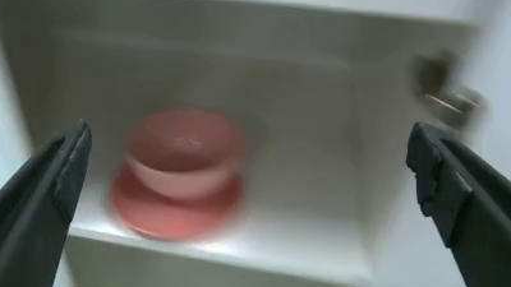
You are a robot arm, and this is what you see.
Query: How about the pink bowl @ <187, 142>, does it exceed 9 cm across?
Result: yes
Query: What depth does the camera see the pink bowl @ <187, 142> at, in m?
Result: approx. 0.569 m
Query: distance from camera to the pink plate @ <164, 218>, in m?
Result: approx. 0.492 m
